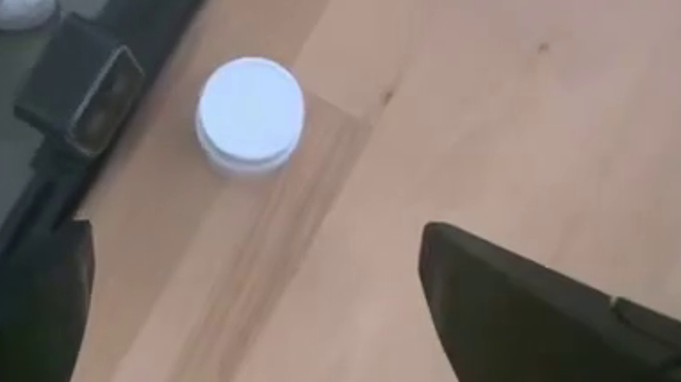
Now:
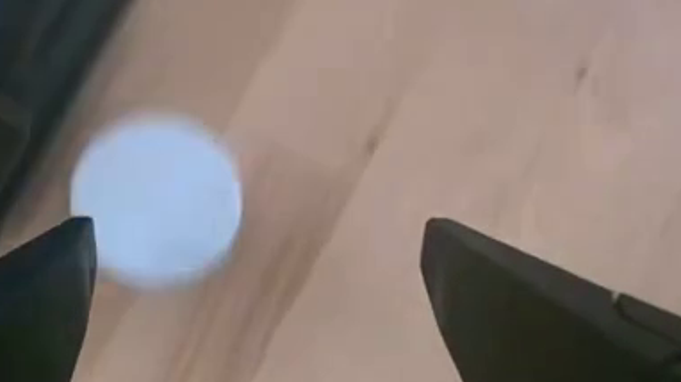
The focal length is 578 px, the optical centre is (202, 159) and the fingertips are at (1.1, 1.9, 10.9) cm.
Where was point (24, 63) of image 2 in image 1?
[142, 30]
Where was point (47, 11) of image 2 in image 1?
out of view
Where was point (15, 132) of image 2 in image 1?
[136, 80]
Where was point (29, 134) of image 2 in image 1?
[140, 85]
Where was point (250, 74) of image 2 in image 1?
[299, 42]
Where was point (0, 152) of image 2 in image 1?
[127, 93]
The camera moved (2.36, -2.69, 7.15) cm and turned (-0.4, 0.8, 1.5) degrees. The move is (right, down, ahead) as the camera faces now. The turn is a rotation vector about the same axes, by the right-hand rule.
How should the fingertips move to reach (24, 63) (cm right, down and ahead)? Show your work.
Same point in image 1: (142, 30)
Lens distortion: small
Without the rotation = (142, 30) rotated by (0.4, -0.8, -1.5) degrees = (130, 27)
Shift in x = 130 - 24 = 106 px
Pixels from centre = 130 - 202 = -72 px
Depth = (focal length * move right - pixels from centre * move ahead) / shift = (578 * 2.36 - (-72) * 7.15) / 106 = (1364.08 - (-514.8)) / 106 = 1878.88 / 106 = 17.7 cm
Right of the camera = (x - centre x) * depth / focal length = (24 - 202) * 17.7 / 578 = -5.5 cm
Down from the camera = (y - centre y) * depth / focal length = (63 - 159) * 17.7 / 578 = -2.9 cm
From the fingertips = (right, down, depth) - fingertips = (-5.5, -2.9, 17.7) - (1.1, 1.9, 10.9) = (-6.6, -4.8, 6.8) cm
Between the fingers? no
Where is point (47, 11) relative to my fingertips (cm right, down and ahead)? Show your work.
Same point in image 1: out of view, so can't triangulate
Depth: about 18.4 cm
Right of the camera = (x - centre x) * depth / focal length = (47 - 202) * 18.4 / 578 = -4.9 cm
Down from the camera = (y - centre y) * depth / focal length = (11 - 159) * 18.4 / 578 = -4.7 cm
From the fingertips = (right, down, depth) - fingertips = (-4.9, -4.7, 18.4) - (1.1, 1.9, 10.9) = (-6.0, -6.6, 7.5) cm
Between the fingers? no
